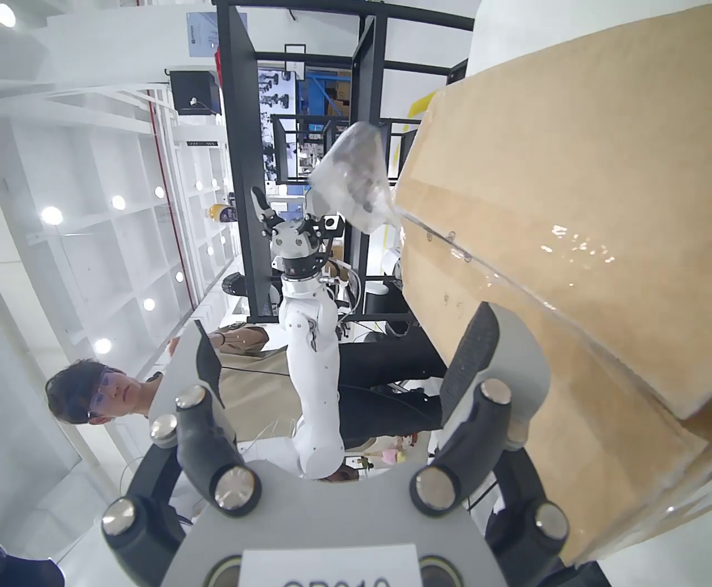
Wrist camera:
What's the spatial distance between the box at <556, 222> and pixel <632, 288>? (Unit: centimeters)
My estimate is 4.9 cm.

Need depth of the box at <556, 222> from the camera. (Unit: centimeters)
It's about 13.2 cm away.

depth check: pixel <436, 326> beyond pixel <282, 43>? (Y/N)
N

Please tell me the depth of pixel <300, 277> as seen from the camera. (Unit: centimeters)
Pixel <300, 277> sits about 46.8 cm away.

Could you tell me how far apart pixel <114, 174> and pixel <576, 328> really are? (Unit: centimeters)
My estimate is 525.4 cm.

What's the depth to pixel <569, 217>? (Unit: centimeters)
Somewhere near 12.4 cm.

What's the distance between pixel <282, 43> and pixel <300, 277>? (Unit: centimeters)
Roughly 386.2 cm.

